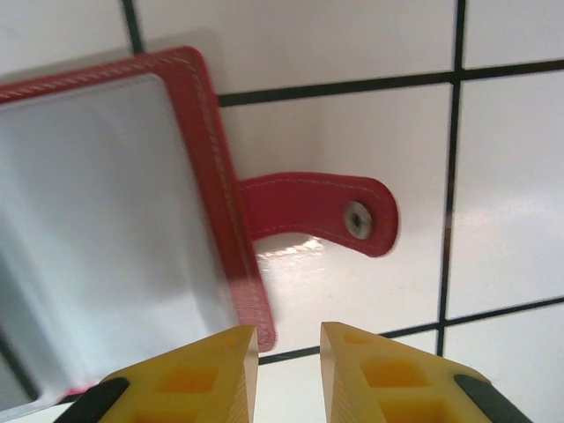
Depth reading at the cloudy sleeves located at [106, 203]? approximately 104 millimeters
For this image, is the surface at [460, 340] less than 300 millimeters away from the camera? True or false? true
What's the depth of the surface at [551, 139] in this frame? approximately 129 millimeters
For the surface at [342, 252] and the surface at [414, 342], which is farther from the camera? the surface at [414, 342]
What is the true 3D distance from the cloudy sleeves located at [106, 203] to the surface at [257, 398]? approximately 101 millimeters
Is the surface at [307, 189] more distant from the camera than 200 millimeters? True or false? false
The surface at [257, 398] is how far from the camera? approximately 146 millimeters
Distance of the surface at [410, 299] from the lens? approximately 142 millimeters
